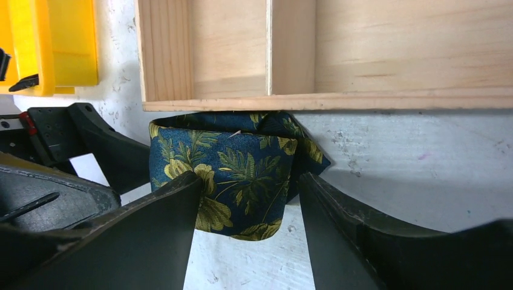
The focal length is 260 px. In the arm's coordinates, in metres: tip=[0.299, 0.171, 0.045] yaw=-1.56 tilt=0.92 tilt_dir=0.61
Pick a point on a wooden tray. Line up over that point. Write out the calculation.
Wooden tray: pixel (244, 54)
Going straight down, the gripper lands at: (249, 176)
Error right in the image ~ -0.032 m
Error up in the image ~ 0.075 m
Image right, in the arm's axes = (cos(yaw), sin(yaw)) = (cos(-1.56), sin(-1.56)) = (0.011, -1.000)
Image up, in the arm's axes = (-sin(yaw), cos(yaw)) = (1.000, 0.011)
Move = error right * image right + error up * image up = -0.032 * (0.011, -1.000) + 0.075 * (1.000, 0.011) = (0.075, 0.033) m
Goal = tip + move = (0.299, 0.171) + (0.075, 0.033) = (0.374, 0.204) m
Length of the move = sqrt(0.075**2 + 0.033**2) = 0.082 m
Lined up before moving (within 0.02 m)? 0.082 >= 0.02, so no
